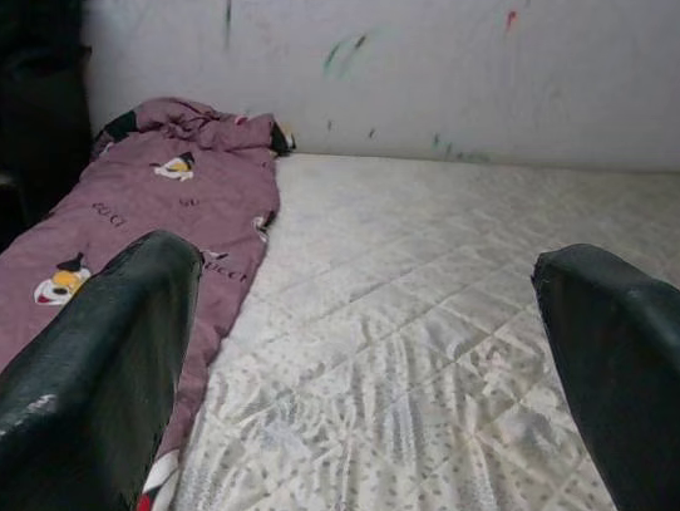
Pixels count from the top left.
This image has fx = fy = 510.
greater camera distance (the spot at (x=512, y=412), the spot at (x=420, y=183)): spot at (x=420, y=183)
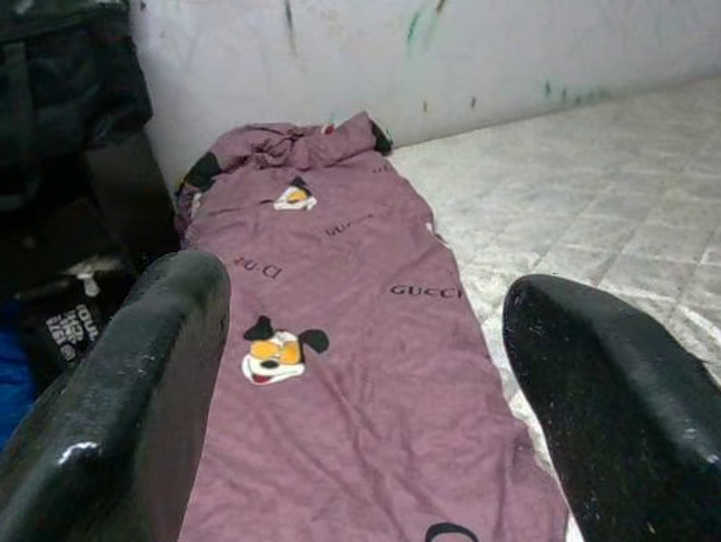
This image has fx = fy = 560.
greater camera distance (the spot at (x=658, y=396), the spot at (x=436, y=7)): spot at (x=436, y=7)
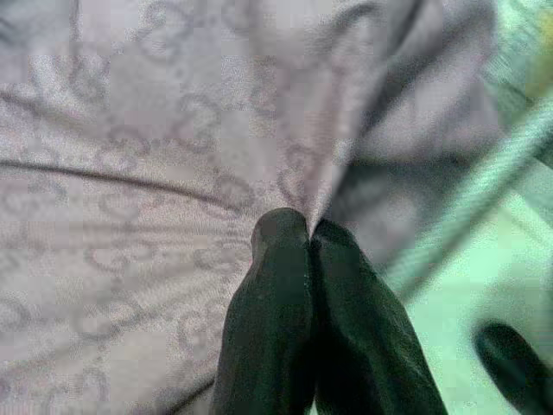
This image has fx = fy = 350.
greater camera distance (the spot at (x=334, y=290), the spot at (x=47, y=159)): spot at (x=47, y=159)
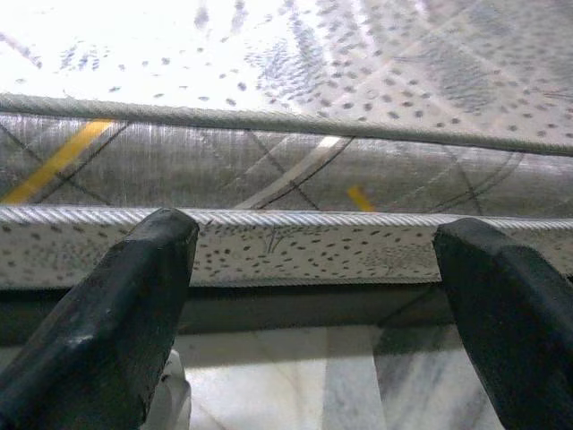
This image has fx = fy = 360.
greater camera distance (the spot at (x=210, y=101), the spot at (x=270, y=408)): spot at (x=270, y=408)
